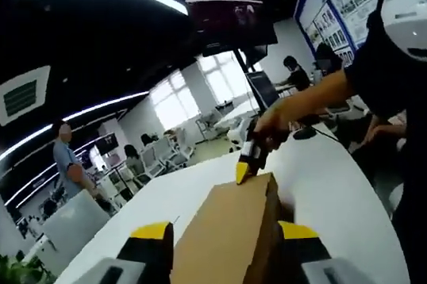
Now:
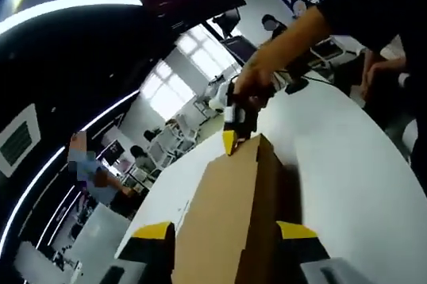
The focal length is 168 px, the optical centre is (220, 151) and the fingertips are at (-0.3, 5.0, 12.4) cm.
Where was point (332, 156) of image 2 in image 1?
[326, 203]
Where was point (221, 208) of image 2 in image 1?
[228, 229]
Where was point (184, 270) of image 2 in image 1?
[184, 277]
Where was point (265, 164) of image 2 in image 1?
[270, 199]
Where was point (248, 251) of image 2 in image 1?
[252, 267]
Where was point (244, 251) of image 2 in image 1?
[250, 266]
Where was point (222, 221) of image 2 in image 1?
[230, 241]
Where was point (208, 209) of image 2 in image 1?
[214, 227]
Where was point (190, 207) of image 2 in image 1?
[192, 221]
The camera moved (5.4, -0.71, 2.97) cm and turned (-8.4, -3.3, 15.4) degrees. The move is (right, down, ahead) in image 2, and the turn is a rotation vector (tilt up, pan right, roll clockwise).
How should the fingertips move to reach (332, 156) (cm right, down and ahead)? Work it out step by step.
Same point in image 1: (326, 203)
Lens distortion: too large to triangulate
Estimated depth ≈ 26.1 cm
Right of the camera ≈ 21.0 cm
Down from the camera ≈ 1.0 cm
From the fingertips = (right, down, depth) - fingertips = (21.0, 1.0, 26.1) - (-0.3, 5.0, 12.4) = (21.3, -4.0, 13.7) cm
If I closed now, would that point be between the fingertips? no
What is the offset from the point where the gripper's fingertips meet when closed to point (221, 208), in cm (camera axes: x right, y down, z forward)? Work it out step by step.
Same point in image 1: (228, 229)
Lens distortion: too large to triangulate
Estimated depth ≈ 23.9 cm
Right of the camera ≈ 0.1 cm
Down from the camera ≈ 8.5 cm
From the fingertips = (right, down, depth) - fingertips = (0.1, 8.5, 23.9) - (-0.3, 5.0, 12.4) = (0.4, 3.5, 11.5) cm
If I closed now, would that point be between the fingertips? no
